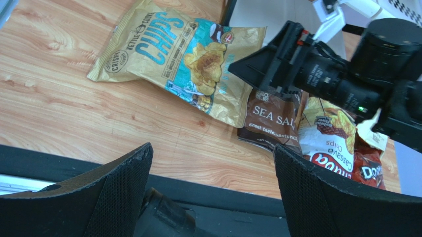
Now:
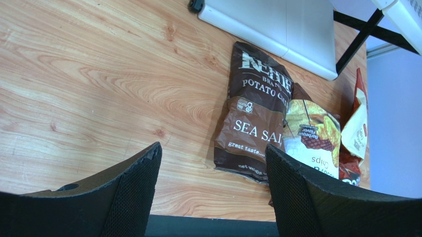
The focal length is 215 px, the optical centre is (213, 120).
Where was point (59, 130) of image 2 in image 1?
[137, 119]
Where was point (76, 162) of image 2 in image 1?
[147, 141]
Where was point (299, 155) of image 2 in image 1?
[315, 140]
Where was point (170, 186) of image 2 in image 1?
[211, 163]
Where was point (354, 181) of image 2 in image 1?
[374, 169]
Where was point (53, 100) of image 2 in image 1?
[133, 99]
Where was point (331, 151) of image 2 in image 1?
[345, 139]
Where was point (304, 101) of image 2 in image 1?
[319, 98]
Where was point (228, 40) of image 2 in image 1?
hidden
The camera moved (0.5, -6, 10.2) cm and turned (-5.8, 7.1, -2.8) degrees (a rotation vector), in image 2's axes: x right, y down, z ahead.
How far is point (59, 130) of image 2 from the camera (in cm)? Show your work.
Match in image 1: (137, 119)
Lens distortion: small
With the camera's turn undone = (137, 119) rotated by (5.8, -7.1, 2.8) degrees = (106, 92)
Shift in x = 106 - 59 = 47 px
Pixels from centre = 106 - 213 = -107 px
Depth = (focal length × move right - pixels from centre × move ahead) / shift = (215 × 0.5 - (-107) × 10.2) / 47 = (107.5 - (-1091.4)) / 47 = 1198.9 / 47 = 25.5 cm
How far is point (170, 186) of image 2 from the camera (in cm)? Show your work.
Match in image 1: (211, 163)
Lens distortion: small
With the camera's turn undone = (211, 163) rotated by (5.8, -7.1, 2.8) degrees = (183, 140)
Shift in y = 140 - 186 = -46 px
Pixels from centre = 140 - 120 = 20 px
Depth = (focal length × move down - pixels from centre × move ahead) / shift = (215 × (-6) - 20 × 10.2) / (-46) = (-1290 - 204) / (-46) = -1494 / (-46) = 32.5 cm
